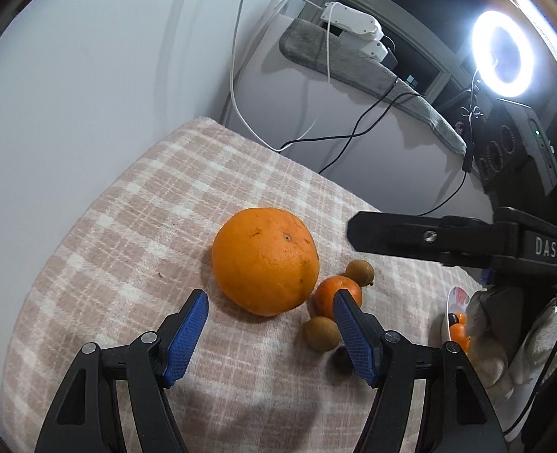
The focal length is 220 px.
Camera distance of the point at (206, 164)?
=> 0.219 m
The point at (184, 182) is further than the point at (222, 240) by how much?
=> 0.063 m
Of the point at (250, 66) and the point at (160, 278), which sits deeper in the scene?
=> The point at (250, 66)
dist the point at (144, 295) to the point at (222, 240)?
=> 0.063 m
Estimate how far from the lens the point at (90, 254) is.
=> 0.112 m
depth from camera for the point at (144, 295)
=> 0.118 m
